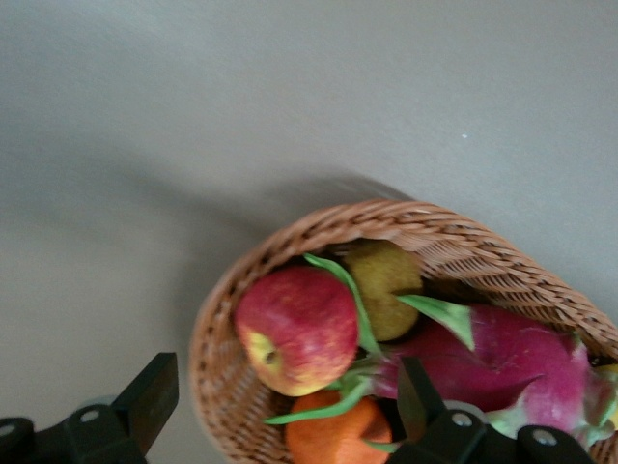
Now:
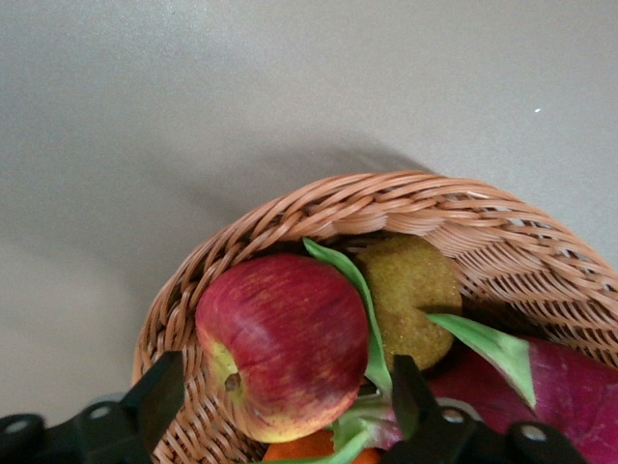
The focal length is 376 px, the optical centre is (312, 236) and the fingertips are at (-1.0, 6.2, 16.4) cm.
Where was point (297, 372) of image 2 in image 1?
[313, 344]
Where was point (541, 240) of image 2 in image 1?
[469, 237]
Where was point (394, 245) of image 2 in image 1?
[369, 249]
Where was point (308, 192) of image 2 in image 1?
[306, 223]
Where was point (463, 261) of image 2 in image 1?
[422, 253]
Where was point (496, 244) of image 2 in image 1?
[441, 241]
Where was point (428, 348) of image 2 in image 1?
[400, 320]
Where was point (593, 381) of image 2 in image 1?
[511, 328]
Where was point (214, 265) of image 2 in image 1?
[245, 280]
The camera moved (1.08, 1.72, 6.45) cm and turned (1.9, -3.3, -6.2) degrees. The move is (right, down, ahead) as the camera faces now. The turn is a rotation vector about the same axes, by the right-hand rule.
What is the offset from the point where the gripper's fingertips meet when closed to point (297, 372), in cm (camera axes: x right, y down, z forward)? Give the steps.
Match in image 1: (313, 344)
Lens distortion: small
Corrected for the turn = (313, 344) rotated by (-1.9, 3.3, 6.2) degrees = (322, 358)
Shift in x = 322 - 297 = 25 px
Pixels from centre = 322 - 312 = 10 px
Depth = (focal length · move right - pixels from centre · move ahead) / shift = (376 · 1.08 - 10 · 6.45) / 25 = (406.08 - 64.5) / 25 = 341.58 / 25 = 13.7 cm
Right of the camera = (x - centre x) · depth / focal length = (297 - 312) · 13.7 / 376 = -0.5 cm
Down from the camera = (y - centre y) · depth / focal length = (372 - 236) · 13.7 / 376 = 5.0 cm
From the fingertips = (right, down, depth) - fingertips = (-0.5, 5.0, 13.7) - (-1.0, 6.2, 16.4) = (0.5, -1.2, -2.7) cm
Between the fingers? maybe
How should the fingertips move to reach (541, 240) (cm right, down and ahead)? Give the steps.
Match in image 1: (469, 237)
Lens distortion: small
Corrected for the turn = (469, 237) rotated by (-1.9, 3.3, 6.2) degrees = (494, 268)
Shift in x = 494 - 541 = -47 px
Pixels from centre = 494 - 312 = 182 px
Depth = (focal length · move right - pixels from centre · move ahead) / shift = (376 · 1.08 - 182 · 6.45) / (-47) = (406.08 - 1173.9) / (-47) = -767.82 / (-47) = 16.3 cm
Right of the camera ≈ 10.1 cm
Down from the camera ≈ 0.2 cm
From the fingertips = (right, down, depth) - fingertips = (10.1, 0.2, 16.3) - (-1.0, 6.2, 16.4) = (11.1, -6.0, -0.1) cm
Between the fingers? no
